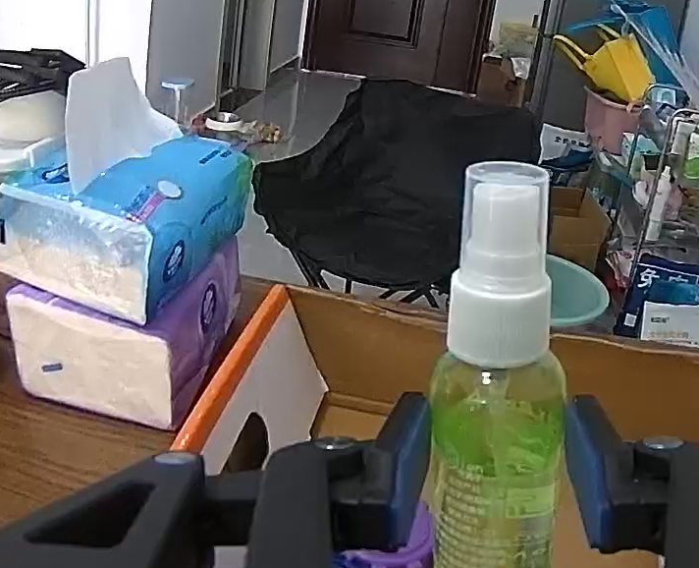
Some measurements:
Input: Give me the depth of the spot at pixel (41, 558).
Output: 0.072 meters
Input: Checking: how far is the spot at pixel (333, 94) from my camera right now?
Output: 4.077 meters
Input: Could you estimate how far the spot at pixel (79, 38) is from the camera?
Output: 2.523 meters
